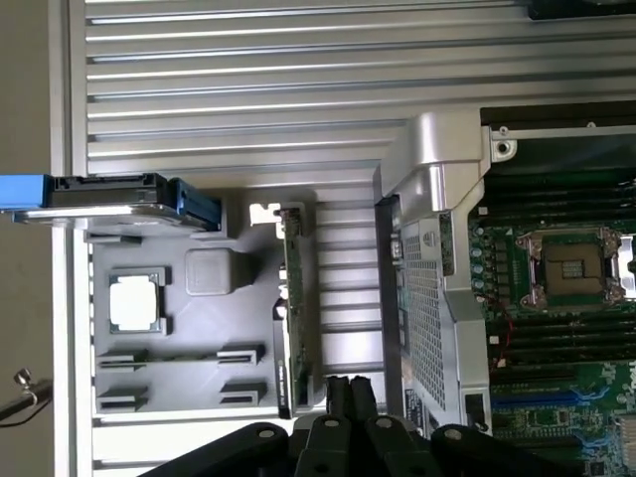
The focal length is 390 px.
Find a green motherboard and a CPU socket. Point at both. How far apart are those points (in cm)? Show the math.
Green motherboard: at (553, 265), depth ≈ 36.2 cm
CPU socket: at (574, 270), depth ≈ 36.2 cm
Offset across the image ≈ 2.1 cm
Depth offset = 36.2 - 36.2 = 0.0 cm
Distance = √(offset across the image² + depth offset²) = √(2.1² + 0.0²) = 2.1 cm
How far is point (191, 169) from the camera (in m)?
0.389
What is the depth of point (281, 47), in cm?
39.7
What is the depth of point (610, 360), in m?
0.354
